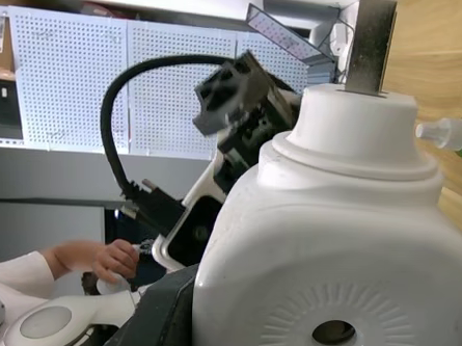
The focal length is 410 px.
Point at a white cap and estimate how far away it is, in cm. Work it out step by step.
Position in the image: (450, 134)
Endpoints: (442, 118), (442, 148)
Size in the image = 148 − 118 = 30 px
Physical size ≈ 2.5 cm
Distance = focal length × physical size / size in the image = 410 × 2.5 / 30 = 34.2 cm
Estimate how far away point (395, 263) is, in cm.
7.0
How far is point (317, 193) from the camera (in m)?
0.071
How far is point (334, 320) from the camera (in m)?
0.083
